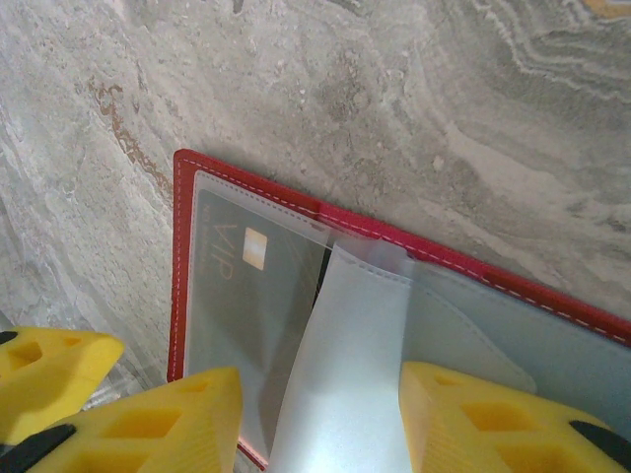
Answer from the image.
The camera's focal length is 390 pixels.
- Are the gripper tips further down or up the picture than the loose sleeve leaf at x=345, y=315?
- Down
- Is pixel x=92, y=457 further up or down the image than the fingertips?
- Down
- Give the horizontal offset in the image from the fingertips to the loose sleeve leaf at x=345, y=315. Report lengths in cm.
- Right by 0.6 centimeters
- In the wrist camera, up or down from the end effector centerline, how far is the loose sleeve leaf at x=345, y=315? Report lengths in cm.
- Up by 1.7 centimeters
